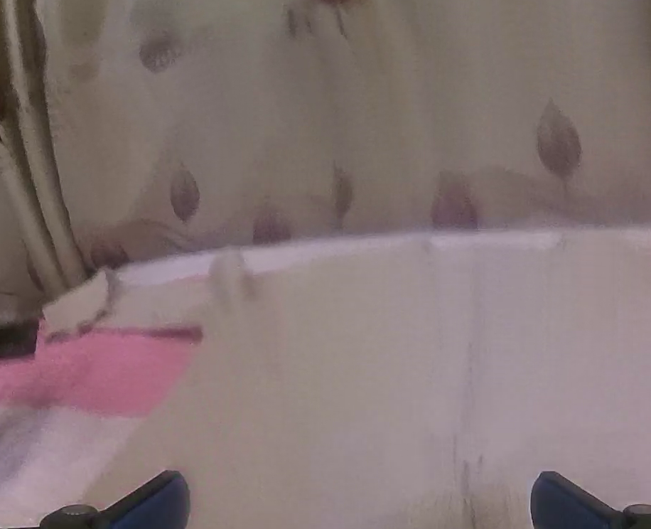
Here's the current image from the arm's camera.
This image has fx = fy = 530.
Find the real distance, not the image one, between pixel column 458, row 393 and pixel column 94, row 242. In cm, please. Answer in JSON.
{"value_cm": 65.8}
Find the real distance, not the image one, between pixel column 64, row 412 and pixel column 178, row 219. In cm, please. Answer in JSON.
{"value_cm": 43.5}
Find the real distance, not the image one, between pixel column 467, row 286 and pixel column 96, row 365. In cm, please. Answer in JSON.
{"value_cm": 32.5}
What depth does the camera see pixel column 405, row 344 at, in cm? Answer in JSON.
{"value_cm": 34.6}
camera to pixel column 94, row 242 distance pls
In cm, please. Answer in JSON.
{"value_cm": 76.2}
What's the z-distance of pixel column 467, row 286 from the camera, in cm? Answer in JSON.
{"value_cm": 41.6}
